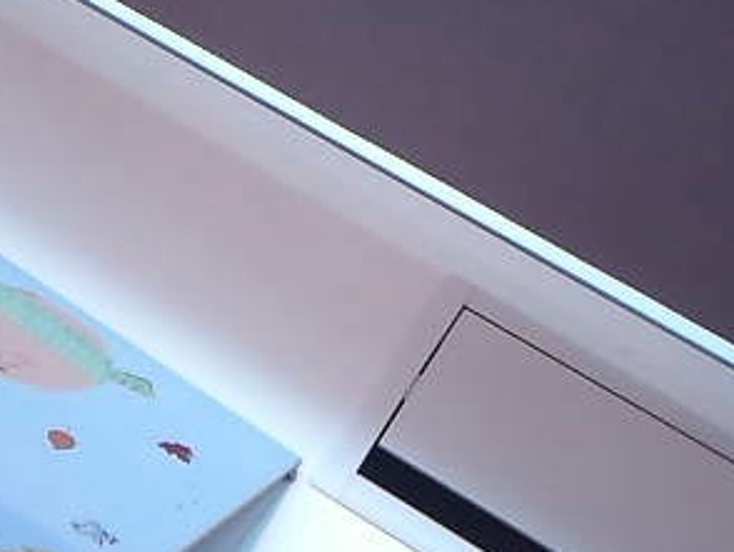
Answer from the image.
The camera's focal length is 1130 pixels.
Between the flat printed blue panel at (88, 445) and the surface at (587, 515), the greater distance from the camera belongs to the surface at (587, 515).
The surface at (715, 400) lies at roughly 465 mm from the camera.
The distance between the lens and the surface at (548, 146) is 436 mm.
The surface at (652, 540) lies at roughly 419 mm from the camera.
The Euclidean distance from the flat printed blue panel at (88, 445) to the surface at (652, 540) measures 211 mm.
